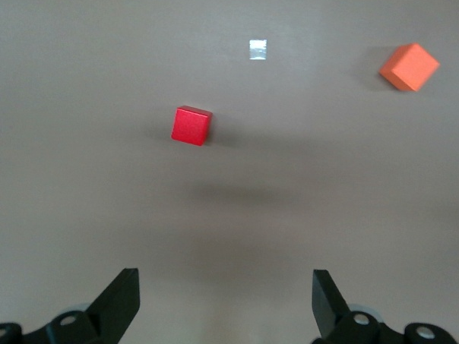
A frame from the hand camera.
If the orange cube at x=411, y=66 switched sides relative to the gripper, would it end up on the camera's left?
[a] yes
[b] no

[a] yes

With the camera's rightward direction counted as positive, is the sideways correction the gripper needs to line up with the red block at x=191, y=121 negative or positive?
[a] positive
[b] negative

[b] negative

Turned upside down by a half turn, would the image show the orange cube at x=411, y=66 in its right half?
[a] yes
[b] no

[b] no

